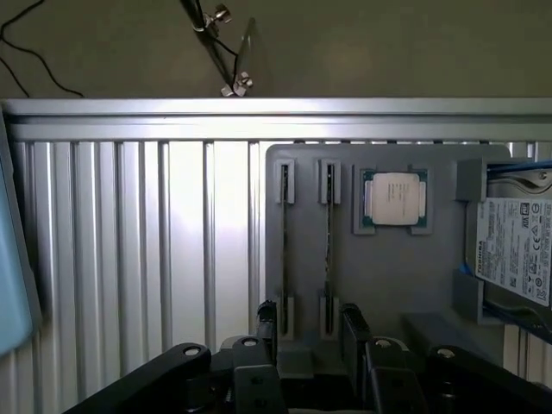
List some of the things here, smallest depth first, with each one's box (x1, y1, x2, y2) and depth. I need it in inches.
silver hard drive: [466, 163, 552, 342], 8.8 in
computer processor chip: [363, 172, 427, 226], 10.7 in
gray plastic tray: [266, 144, 510, 343], 11.3 in

